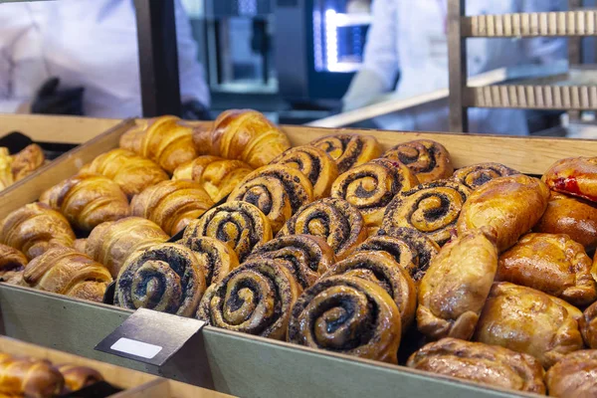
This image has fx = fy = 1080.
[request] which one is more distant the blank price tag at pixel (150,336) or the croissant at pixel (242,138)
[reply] The croissant
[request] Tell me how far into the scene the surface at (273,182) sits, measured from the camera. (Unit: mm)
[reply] About 1183 mm
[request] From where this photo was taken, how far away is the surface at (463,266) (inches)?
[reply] About 36.4 in
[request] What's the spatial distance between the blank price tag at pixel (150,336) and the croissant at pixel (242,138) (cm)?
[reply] About 46.1 cm
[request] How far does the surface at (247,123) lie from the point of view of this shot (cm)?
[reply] About 139.3 cm
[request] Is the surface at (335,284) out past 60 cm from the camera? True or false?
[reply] True
